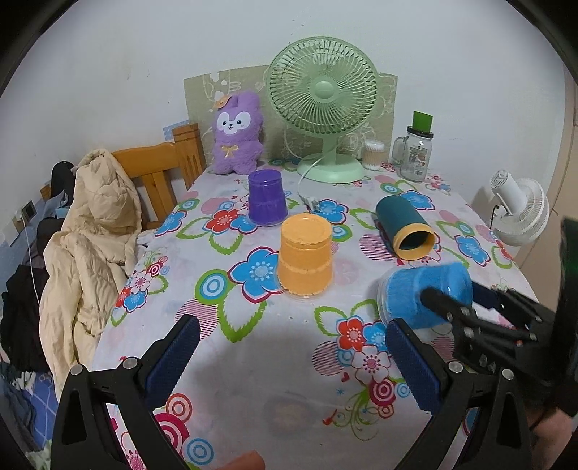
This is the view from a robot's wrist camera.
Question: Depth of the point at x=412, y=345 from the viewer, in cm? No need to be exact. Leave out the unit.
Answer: 8

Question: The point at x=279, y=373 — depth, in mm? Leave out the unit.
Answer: 193

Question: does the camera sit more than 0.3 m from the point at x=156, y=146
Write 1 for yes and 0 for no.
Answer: 1

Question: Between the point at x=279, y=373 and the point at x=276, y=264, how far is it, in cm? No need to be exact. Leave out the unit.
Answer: 15

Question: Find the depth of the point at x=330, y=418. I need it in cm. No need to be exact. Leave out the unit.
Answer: 16

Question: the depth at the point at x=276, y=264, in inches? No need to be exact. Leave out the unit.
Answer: 12

